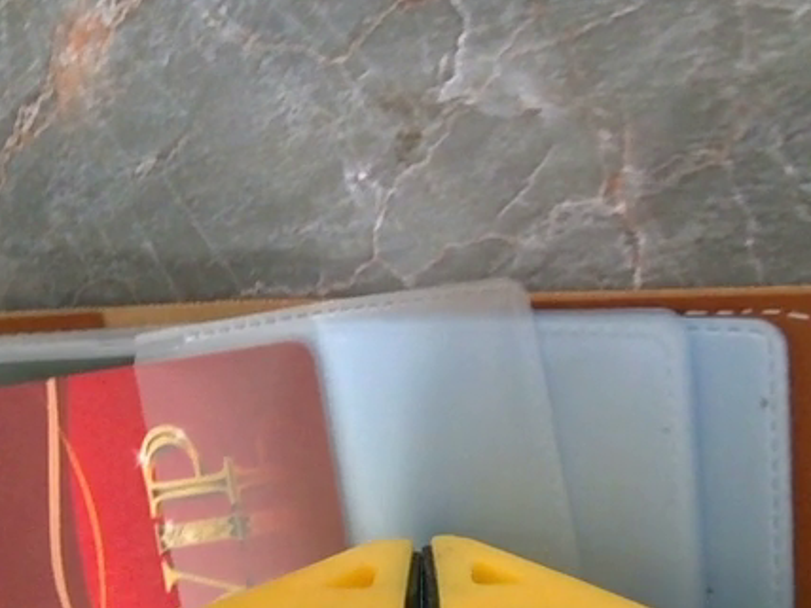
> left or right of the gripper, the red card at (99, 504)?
Left
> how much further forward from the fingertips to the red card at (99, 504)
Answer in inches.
0.3 inches
